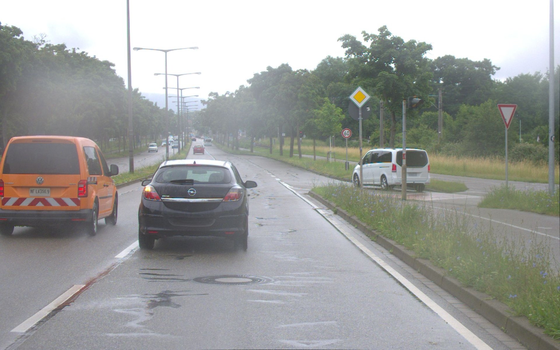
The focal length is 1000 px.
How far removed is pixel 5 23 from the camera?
238ft

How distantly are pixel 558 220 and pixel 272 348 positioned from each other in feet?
44.2

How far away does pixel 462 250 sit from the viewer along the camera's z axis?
1275 cm

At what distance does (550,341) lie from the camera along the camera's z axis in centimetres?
771

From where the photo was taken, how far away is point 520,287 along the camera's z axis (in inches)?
376

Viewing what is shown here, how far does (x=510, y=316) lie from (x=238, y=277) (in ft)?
14.0

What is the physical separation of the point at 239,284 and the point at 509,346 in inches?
169

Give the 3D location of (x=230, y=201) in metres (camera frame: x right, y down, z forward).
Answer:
(-0.69, 0.44, 14.55)

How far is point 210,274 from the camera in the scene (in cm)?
1261

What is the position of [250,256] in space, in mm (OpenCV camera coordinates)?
(-410, 1244, 14785)

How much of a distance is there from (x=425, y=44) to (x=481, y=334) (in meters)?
45.6

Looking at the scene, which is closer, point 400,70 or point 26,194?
point 26,194

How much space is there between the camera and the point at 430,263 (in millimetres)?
13375

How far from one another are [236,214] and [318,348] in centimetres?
663

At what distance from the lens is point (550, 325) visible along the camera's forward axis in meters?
8.09

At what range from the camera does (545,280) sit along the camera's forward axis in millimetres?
9241

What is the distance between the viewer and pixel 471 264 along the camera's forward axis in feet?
38.2

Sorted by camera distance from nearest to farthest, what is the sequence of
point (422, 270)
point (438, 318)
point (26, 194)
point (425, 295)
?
point (438, 318)
point (425, 295)
point (422, 270)
point (26, 194)

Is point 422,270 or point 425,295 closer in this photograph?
point 425,295

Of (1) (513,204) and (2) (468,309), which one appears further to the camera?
(1) (513,204)

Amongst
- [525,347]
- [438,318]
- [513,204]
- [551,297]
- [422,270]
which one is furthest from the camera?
[513,204]

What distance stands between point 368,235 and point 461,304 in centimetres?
862

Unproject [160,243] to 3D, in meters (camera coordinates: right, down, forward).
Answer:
(-1.70, 1.03, 14.48)
